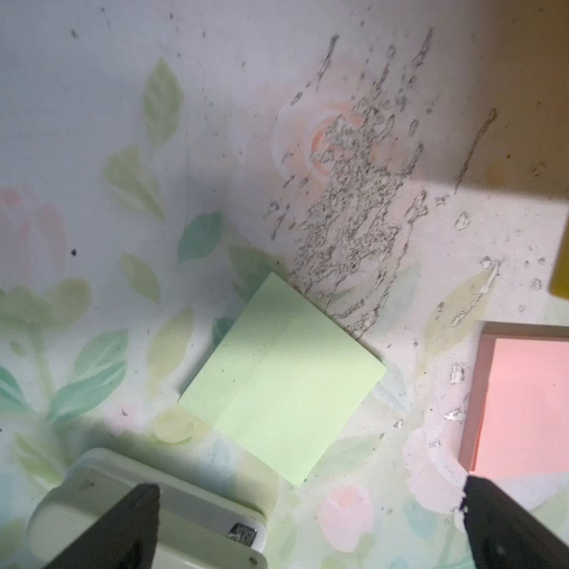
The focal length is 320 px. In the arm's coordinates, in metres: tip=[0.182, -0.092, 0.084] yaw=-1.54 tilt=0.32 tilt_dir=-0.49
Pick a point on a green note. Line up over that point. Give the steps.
Green note: pixel (288, 376)
Where the gripper would land: (289, 383)
Error right in the picture ≈ -0.001 m
Error up in the picture ≈ 0.004 m
Picture right, in the arm's axes = (cos(yaw), sin(yaw)) = (cos(-1.54), sin(-1.54)) = (0.031, -1.000)
Picture up, in the arm's axes = (-sin(yaw), cos(yaw)) = (1.000, 0.031)
Move = error right × picture right + error up × picture up = -0.001 × (0.031, -1.000) + 0.004 × (1.000, 0.031) = (0.004, 0.001) m
Goal = tip + move = (0.182, -0.092) + (0.004, 0.001) = (0.186, -0.091) m
Length of the move = √(0.004² + 0.001²) = 0.004 m
Lined up to begin with (within 0.02 m)? 0.004 < 0.02, so yes
